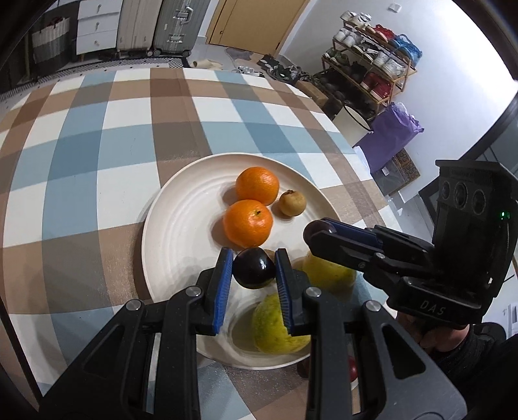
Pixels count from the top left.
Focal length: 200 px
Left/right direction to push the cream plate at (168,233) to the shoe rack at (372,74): right.
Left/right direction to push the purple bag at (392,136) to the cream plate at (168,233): left.
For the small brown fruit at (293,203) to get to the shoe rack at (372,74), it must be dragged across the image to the right.
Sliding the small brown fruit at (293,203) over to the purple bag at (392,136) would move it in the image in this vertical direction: up.
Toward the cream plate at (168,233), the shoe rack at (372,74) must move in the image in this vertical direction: down.
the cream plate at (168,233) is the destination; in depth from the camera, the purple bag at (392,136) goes closer
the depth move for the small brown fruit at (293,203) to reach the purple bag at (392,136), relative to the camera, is farther
